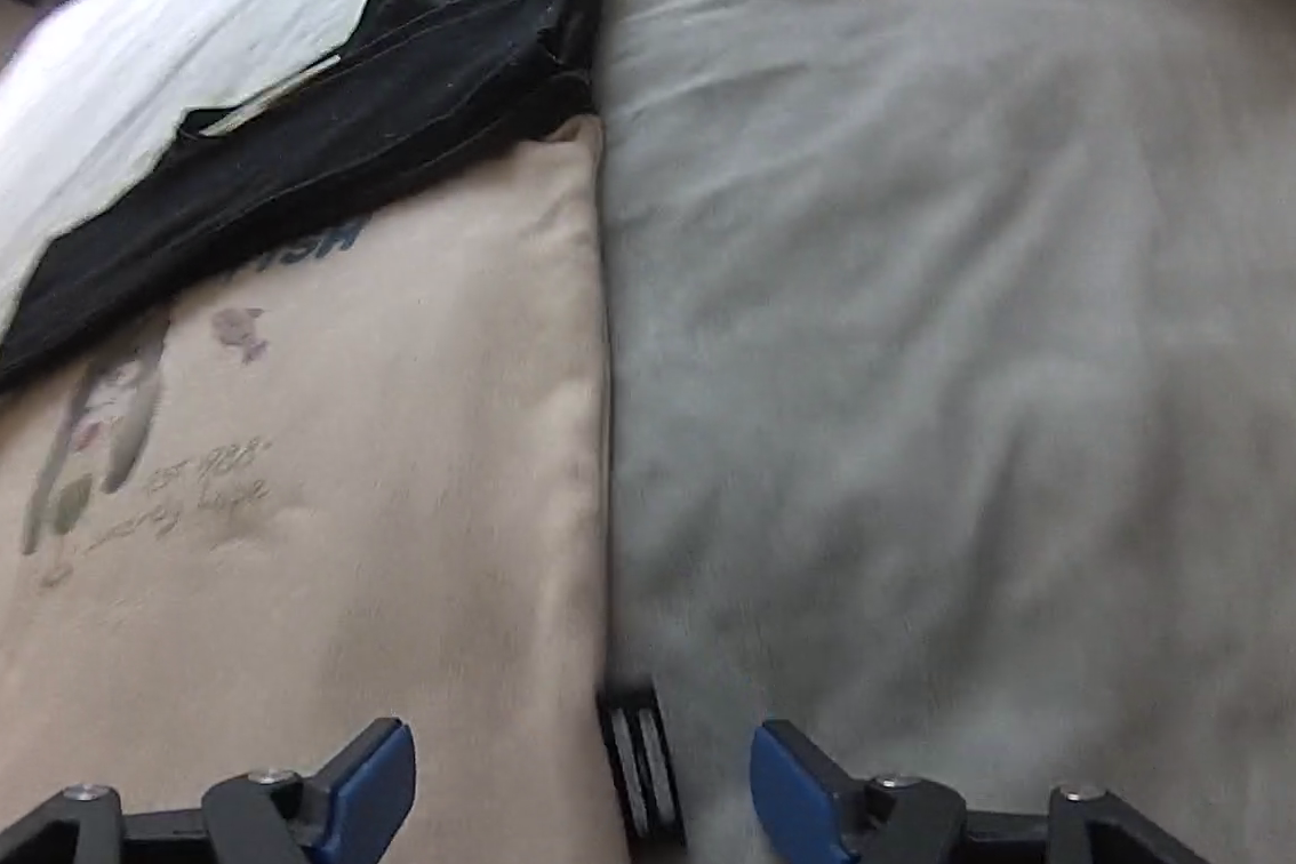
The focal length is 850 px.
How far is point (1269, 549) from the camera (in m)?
0.125
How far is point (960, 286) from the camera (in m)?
0.183
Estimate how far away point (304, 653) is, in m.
0.213
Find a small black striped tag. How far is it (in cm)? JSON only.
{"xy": [641, 768], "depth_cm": 16.3}
